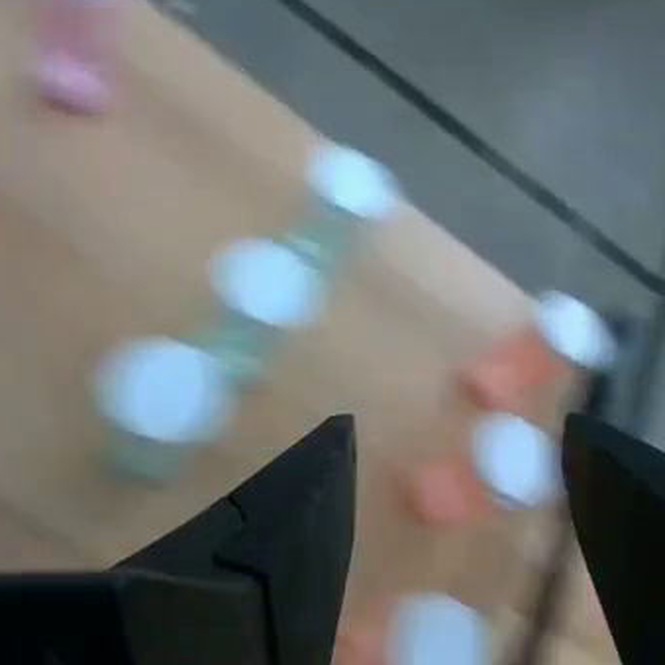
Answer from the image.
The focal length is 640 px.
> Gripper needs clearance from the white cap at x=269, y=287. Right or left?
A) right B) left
A) right
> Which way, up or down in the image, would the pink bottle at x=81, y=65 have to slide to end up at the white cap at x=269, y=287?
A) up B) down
B) down
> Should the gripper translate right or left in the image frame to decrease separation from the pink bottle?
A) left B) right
A) left
